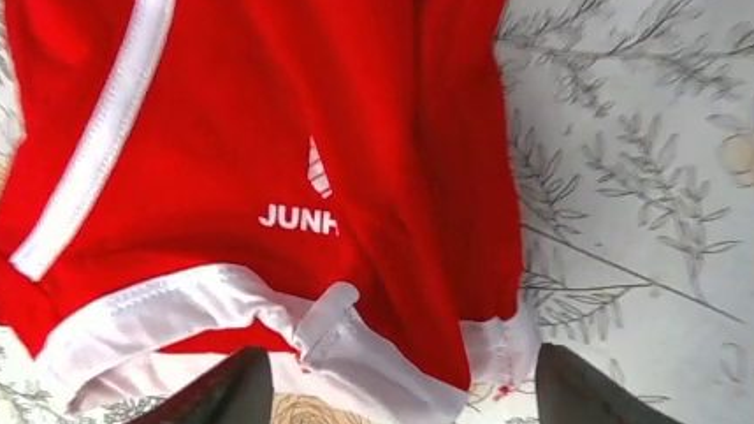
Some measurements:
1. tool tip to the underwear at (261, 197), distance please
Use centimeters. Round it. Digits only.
9
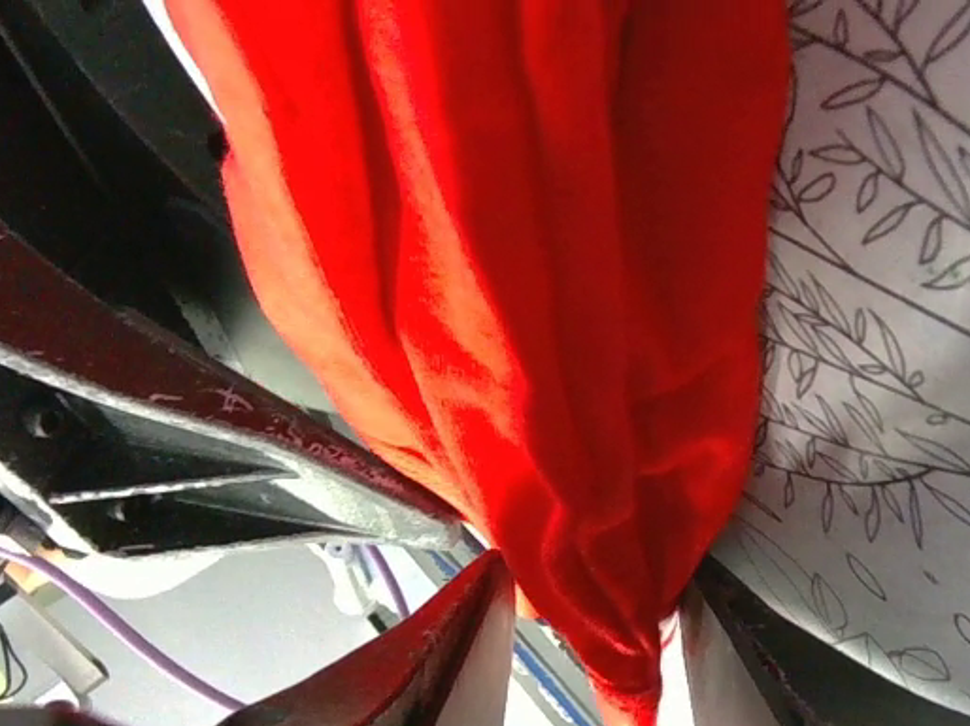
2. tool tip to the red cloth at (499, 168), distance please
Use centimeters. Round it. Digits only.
9
